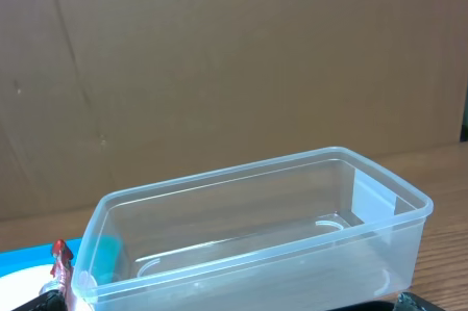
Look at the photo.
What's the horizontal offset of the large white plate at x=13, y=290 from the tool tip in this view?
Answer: left: 263 mm
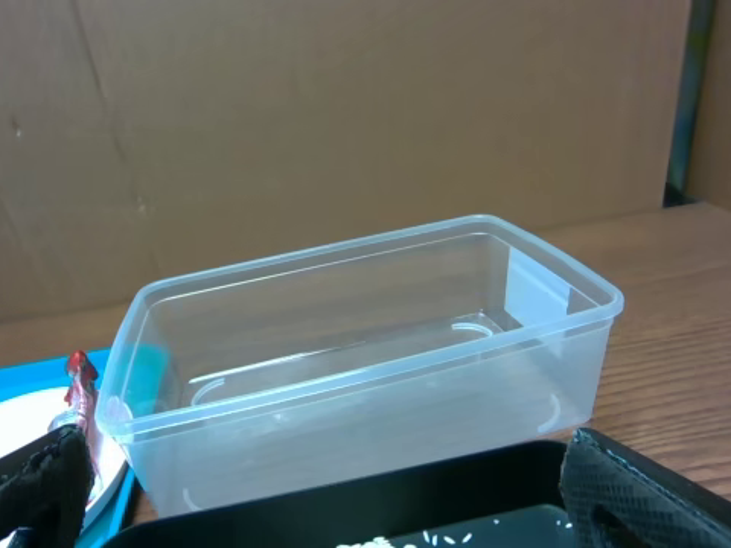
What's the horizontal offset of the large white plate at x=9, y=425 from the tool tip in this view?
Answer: left: 263 mm
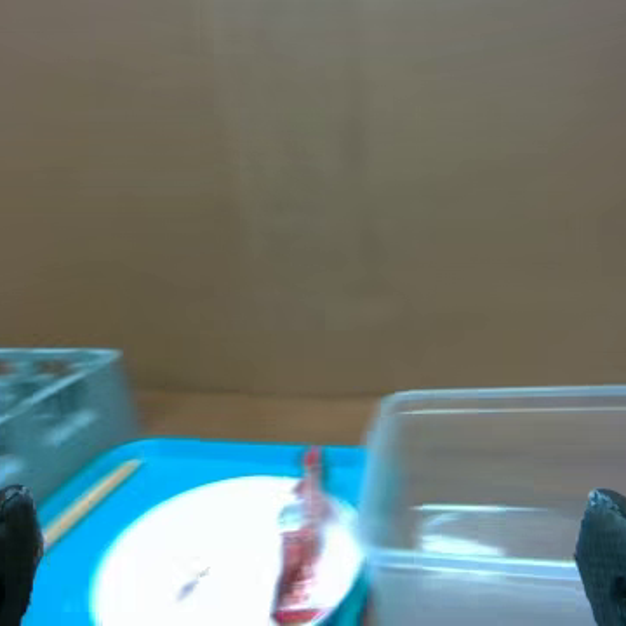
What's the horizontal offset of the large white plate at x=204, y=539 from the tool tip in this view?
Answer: left: 82 mm
